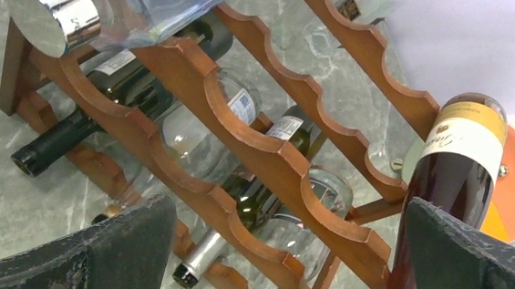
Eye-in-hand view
**Left or right of the claw is the black cap located at (x=184, y=278)? Use a full sentence.**
Relative to the gripper, the black cap located at (x=184, y=278) is on the left.

**How far do the arm's fingertips sit from the pale silver cap located at (x=55, y=15)? Use a full sentence.**
The Euclidean distance from the gripper fingertips to the pale silver cap located at (x=55, y=15) is 13.4 centimetres.

**Given the gripper's current pointing direction, how far ahead of the fingertips is the black cap located at (x=184, y=278)? Use a full sentence.**
To be level with the black cap located at (x=184, y=278), the gripper must still advance 8.0 centimetres.

